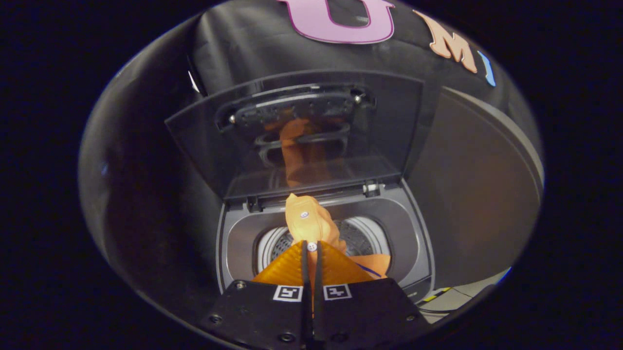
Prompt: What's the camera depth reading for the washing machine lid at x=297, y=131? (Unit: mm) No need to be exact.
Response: 180 mm

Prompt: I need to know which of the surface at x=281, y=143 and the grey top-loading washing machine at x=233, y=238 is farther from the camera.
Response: the grey top-loading washing machine at x=233, y=238

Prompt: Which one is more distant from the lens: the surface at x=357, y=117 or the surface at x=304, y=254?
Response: the surface at x=357, y=117

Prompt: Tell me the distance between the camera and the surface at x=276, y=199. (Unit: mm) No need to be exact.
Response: 282 mm

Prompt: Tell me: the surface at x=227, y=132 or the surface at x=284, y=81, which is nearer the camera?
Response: the surface at x=284, y=81

